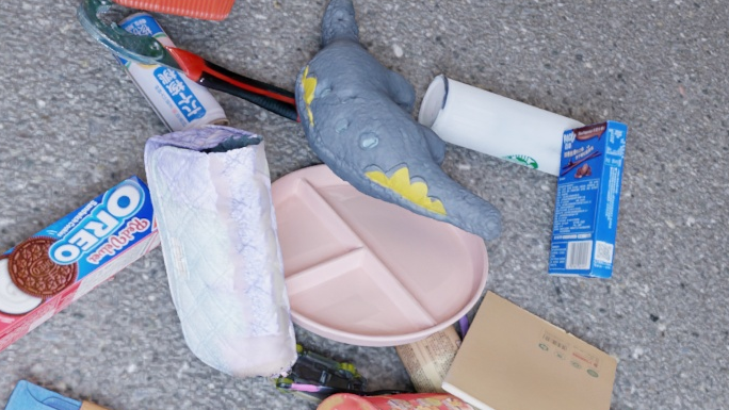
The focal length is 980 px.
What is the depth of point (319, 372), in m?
0.841
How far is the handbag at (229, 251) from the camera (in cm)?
78.9
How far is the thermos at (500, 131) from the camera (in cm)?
107.1
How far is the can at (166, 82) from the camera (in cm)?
93.1
